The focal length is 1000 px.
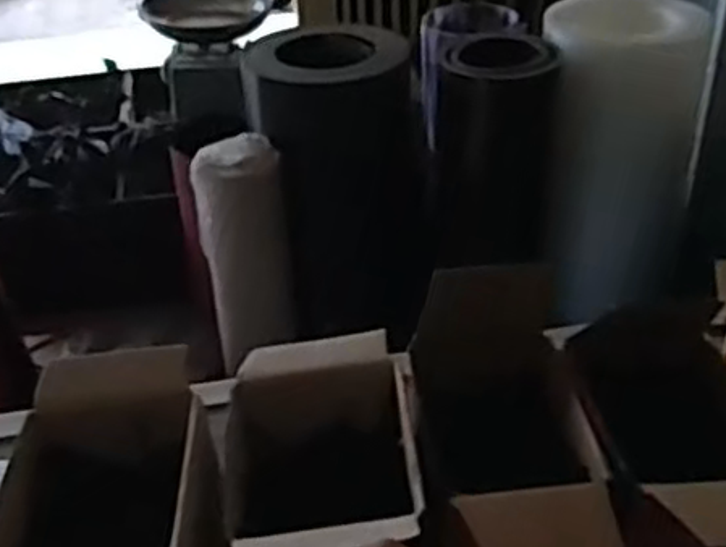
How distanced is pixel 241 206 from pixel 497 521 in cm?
98.5

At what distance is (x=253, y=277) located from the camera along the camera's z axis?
143.7 cm

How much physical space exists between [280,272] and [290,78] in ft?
0.91

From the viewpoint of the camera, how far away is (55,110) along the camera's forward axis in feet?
7.53

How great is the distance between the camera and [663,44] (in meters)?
1.55

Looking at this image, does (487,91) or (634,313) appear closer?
(634,313)

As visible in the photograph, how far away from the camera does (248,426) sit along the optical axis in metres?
0.54

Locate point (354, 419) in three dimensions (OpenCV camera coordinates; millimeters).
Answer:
(-5, 81, 546)

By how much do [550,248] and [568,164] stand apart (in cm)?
13.5

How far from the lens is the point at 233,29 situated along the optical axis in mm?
2092

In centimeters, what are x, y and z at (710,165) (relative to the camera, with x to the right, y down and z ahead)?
(67.1, -20.6, 195.0)

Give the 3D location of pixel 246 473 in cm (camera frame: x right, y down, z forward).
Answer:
(-6.2, 10.7, 52.7)

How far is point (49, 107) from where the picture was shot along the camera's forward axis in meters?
2.28

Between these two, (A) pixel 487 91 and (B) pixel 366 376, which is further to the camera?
(A) pixel 487 91

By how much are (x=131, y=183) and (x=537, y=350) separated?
4.485 feet

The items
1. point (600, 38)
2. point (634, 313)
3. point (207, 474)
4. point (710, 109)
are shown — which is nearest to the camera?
point (207, 474)

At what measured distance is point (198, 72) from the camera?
2.10m

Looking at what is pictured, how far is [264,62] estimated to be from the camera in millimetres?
1456

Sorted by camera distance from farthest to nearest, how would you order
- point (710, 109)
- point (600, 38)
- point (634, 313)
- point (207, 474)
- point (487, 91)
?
point (710, 109)
point (600, 38)
point (487, 91)
point (634, 313)
point (207, 474)

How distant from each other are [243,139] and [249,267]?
0.18 m

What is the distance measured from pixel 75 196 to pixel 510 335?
1.34m

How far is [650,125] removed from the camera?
158.8 centimetres

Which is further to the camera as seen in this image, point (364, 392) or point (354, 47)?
point (354, 47)
